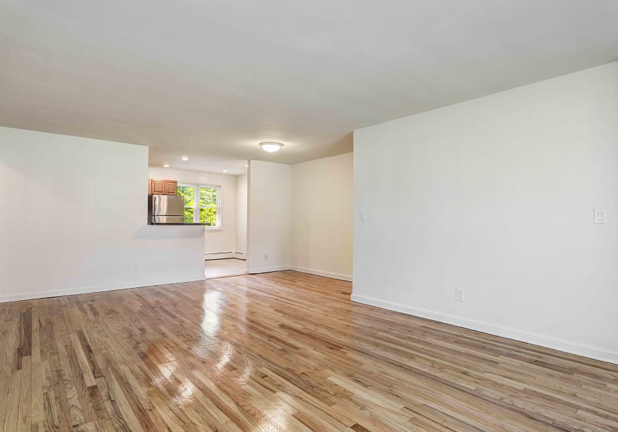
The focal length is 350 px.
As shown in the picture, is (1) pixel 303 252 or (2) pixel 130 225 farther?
(1) pixel 303 252

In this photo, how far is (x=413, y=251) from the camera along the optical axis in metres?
4.25

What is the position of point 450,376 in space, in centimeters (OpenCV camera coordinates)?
(102, 117, 253)

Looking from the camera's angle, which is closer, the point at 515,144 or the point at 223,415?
the point at 223,415

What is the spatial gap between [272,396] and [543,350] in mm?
2478

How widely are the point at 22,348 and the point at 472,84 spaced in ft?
15.5

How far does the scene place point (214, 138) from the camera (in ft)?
17.7

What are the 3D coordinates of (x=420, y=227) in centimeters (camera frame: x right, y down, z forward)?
(134, 14, 419)

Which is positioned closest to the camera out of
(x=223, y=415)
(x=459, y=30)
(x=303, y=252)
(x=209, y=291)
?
(x=223, y=415)

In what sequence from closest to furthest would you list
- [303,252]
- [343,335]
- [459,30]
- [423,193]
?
1. [459,30]
2. [343,335]
3. [423,193]
4. [303,252]

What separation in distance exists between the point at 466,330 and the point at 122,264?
515 centimetres

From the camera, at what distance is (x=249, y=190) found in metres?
7.18

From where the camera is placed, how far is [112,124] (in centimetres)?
455

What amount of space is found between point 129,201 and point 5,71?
297 cm

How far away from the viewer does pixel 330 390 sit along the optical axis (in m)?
2.29

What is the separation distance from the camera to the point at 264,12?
7.01ft

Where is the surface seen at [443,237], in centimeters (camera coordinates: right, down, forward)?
(153, 25, 398)

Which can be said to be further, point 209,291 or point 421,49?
point 209,291

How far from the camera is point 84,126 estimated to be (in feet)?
15.4

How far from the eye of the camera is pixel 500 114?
11.6 feet

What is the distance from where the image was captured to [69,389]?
2.25m

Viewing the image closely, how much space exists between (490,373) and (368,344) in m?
0.99

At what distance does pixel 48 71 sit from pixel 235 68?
1.62 m
